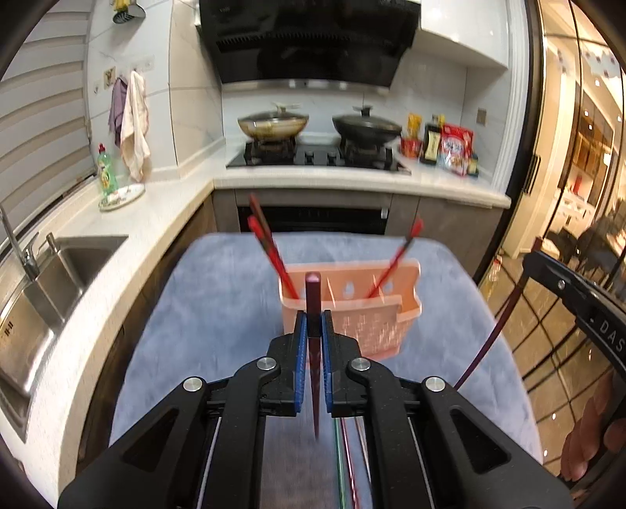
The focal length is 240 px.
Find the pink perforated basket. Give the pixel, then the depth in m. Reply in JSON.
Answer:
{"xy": [372, 317], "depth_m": 0.274}

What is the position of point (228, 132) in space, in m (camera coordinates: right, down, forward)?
(-0.465, -0.670, 1.157)

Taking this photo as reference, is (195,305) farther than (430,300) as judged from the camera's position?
No

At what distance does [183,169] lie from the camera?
2.495ft

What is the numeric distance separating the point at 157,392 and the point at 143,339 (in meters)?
0.109

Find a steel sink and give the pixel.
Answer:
(59,282)

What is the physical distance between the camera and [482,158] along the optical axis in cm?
98.4

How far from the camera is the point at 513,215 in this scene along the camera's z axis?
0.882 meters

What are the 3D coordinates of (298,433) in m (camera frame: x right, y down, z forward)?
(-0.019, 0.227, 0.246)

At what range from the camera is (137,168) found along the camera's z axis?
679mm

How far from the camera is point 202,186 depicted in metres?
0.701

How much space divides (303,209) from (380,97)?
0.811 meters

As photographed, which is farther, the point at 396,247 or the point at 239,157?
the point at 239,157

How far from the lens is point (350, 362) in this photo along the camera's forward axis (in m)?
0.078

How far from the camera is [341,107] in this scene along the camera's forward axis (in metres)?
1.103

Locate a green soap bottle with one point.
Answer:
[107,172]

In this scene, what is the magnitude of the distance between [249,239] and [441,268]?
466mm

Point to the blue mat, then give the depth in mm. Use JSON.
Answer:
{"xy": [219, 313], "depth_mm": 389}

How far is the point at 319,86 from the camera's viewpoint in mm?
994

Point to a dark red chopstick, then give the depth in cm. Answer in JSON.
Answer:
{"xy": [313, 290], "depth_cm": 11.0}

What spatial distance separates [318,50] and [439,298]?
1.083 m

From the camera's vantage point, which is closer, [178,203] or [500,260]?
[178,203]
